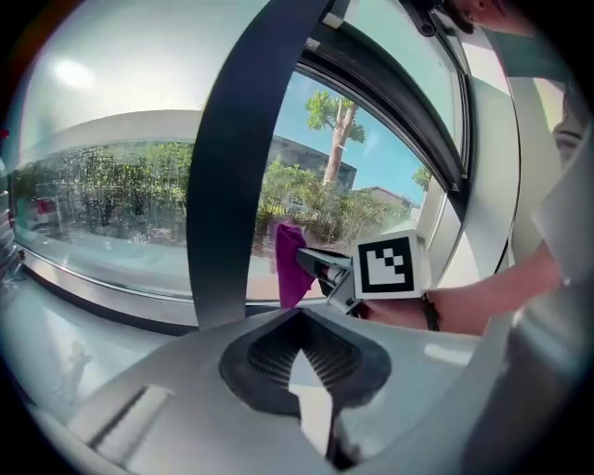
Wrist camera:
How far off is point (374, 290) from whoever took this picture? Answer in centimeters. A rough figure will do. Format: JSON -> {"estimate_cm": 13}
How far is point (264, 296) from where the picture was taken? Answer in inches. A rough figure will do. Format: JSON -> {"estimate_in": 14}
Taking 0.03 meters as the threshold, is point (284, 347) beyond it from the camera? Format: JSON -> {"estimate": true}
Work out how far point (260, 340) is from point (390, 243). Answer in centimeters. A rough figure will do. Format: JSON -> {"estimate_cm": 13}
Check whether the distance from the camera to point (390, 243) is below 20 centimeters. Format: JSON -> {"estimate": true}
